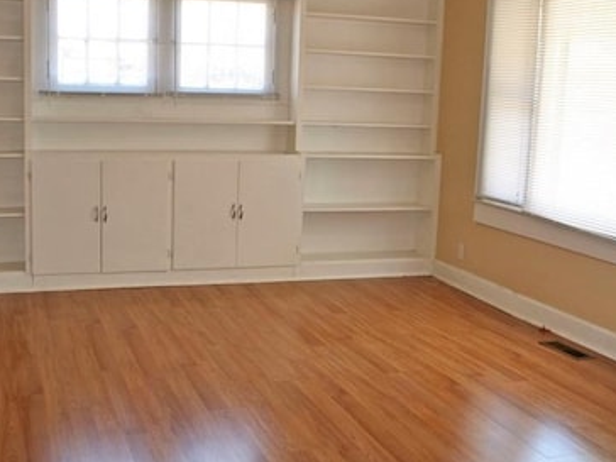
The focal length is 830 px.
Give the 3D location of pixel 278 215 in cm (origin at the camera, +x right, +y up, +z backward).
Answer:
(-22, 11, -614)

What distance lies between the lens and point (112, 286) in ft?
19.0

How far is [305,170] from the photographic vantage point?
21.0 ft

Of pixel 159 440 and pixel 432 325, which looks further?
pixel 432 325

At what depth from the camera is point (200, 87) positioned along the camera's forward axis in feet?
20.0

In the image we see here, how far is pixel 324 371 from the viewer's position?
4288 mm

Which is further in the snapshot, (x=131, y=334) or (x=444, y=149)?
(x=444, y=149)

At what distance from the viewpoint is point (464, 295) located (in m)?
6.07

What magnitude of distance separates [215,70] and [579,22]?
2.55 metres

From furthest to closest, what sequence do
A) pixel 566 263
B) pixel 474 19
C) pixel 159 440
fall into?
pixel 474 19 → pixel 566 263 → pixel 159 440

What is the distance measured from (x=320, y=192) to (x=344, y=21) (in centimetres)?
133

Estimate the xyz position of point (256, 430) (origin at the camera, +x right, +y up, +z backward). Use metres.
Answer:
(-0.22, -0.84, -3.51)

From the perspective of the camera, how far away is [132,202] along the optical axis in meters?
5.72

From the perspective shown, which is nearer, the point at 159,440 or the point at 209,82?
the point at 159,440

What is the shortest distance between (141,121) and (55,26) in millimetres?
878

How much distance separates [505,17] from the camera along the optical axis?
5660 mm

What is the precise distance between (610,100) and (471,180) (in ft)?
5.07

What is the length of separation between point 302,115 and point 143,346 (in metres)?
2.36

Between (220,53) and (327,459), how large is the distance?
3.66m

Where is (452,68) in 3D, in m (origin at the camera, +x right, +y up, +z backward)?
(1.09, 1.23, -6.35)

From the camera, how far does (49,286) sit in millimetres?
5647

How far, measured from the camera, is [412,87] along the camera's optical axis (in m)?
6.69

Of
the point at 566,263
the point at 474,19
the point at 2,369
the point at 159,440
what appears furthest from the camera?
the point at 474,19
